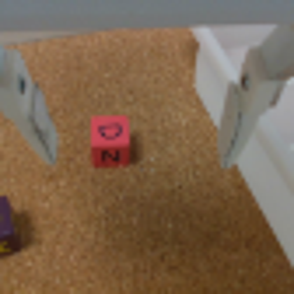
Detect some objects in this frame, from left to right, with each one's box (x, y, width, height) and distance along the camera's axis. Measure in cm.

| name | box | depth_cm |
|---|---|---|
| red letter cube | [91, 116, 39, 52] | 34.0 |
| white plastic tray | [192, 24, 102, 242] | 30.5 |

